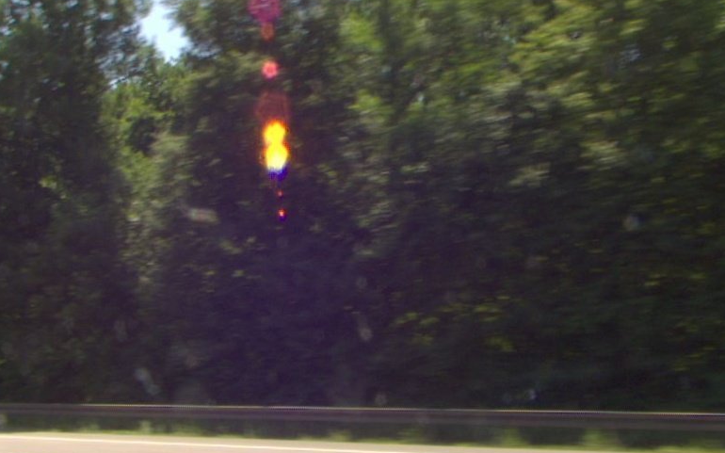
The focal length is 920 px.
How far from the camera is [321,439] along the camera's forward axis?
2163cm

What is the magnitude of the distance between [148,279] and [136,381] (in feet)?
11.5

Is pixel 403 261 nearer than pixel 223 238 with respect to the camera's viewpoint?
Yes

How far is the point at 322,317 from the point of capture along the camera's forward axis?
1059 inches

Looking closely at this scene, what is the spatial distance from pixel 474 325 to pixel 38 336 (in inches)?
675

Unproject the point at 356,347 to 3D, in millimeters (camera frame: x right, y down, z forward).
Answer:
(-195, 3441, 27139)

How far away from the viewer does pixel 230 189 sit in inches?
1156

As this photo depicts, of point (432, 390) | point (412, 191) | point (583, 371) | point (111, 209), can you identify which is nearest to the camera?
point (583, 371)

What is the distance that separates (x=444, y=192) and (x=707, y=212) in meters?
6.46

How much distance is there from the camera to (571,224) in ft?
78.1

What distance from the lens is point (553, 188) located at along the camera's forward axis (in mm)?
24202

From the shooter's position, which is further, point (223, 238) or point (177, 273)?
point (223, 238)

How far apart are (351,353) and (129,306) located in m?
9.61

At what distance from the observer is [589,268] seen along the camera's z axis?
80.8 ft

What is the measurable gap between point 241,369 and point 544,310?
996 centimetres

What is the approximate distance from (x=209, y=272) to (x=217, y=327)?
6.92m

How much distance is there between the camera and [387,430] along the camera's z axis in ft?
80.0

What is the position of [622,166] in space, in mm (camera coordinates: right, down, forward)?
(6274, -1342, 23574)

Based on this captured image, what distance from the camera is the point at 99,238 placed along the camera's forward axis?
32.3 m

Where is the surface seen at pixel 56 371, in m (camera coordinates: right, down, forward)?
(-11.15, 5.01, 32.65)

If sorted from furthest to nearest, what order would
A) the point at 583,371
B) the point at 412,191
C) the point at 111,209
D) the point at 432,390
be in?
the point at 111,209 → the point at 412,191 → the point at 432,390 → the point at 583,371

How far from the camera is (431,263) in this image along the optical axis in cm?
2697

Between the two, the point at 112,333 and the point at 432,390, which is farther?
the point at 112,333
